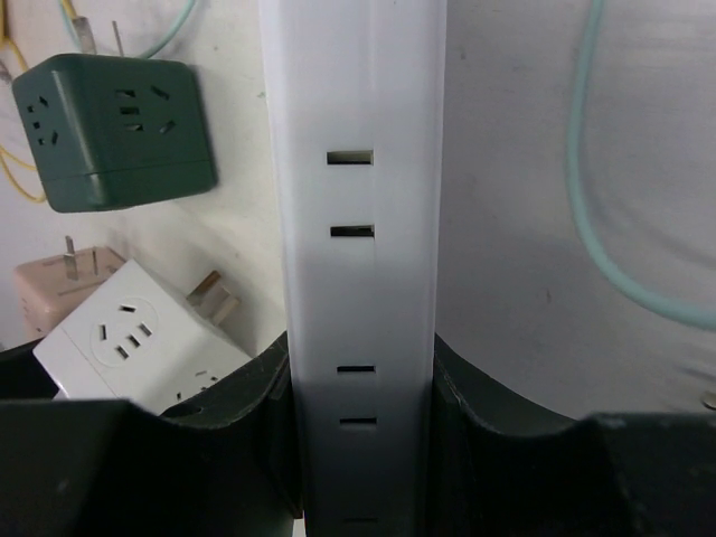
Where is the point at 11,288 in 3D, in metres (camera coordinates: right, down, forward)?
(-0.386, 0.014, 0.472)

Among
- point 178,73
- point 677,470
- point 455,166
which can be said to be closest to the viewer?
point 677,470

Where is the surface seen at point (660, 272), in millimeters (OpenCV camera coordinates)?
(77, -1, 113)

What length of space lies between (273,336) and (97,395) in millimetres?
78

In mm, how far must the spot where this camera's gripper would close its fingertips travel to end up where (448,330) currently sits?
32

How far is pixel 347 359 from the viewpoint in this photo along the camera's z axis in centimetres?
8.7

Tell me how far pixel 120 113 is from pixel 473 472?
180 mm

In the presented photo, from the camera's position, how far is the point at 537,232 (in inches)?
5.08

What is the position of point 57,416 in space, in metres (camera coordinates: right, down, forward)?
(-0.024, 0.011, 0.034)

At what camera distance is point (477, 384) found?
8.8 centimetres

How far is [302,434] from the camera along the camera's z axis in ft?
0.302

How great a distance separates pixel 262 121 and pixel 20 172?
298 millimetres

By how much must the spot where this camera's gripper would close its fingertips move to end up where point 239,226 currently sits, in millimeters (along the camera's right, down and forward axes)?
(-59, -41, 60)

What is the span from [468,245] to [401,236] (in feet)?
0.230

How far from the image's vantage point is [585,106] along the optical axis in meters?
0.112

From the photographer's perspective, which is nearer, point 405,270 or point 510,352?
point 405,270

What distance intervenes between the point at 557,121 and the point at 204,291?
0.631 ft

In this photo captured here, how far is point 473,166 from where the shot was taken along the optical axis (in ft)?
0.440

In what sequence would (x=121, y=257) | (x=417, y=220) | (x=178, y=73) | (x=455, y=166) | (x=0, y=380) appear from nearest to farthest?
1. (x=417, y=220)
2. (x=455, y=166)
3. (x=178, y=73)
4. (x=0, y=380)
5. (x=121, y=257)

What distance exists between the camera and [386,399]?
89 mm

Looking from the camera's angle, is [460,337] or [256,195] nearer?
[460,337]

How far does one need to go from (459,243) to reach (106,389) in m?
0.151

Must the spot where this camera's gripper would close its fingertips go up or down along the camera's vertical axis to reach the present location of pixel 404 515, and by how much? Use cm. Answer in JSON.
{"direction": "down", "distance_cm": 3.7}

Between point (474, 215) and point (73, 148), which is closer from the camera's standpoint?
point (474, 215)

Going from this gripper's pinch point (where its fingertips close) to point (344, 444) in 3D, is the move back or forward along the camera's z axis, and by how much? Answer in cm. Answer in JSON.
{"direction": "back", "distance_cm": 5.7}

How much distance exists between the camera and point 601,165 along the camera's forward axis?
114mm

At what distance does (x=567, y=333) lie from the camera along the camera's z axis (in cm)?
13.3
